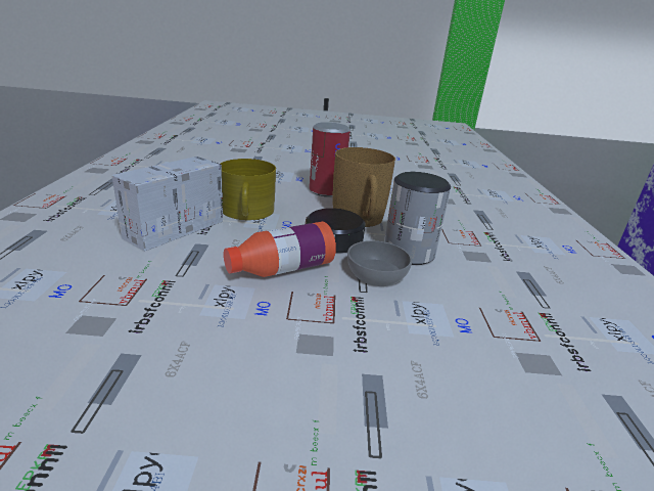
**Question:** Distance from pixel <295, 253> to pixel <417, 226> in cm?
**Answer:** 16.2 cm

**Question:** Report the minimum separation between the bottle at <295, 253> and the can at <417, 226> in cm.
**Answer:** 8.7 cm

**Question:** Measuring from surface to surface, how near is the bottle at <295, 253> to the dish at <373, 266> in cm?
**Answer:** 1.5 cm

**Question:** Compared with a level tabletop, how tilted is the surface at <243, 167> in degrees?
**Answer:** 89°

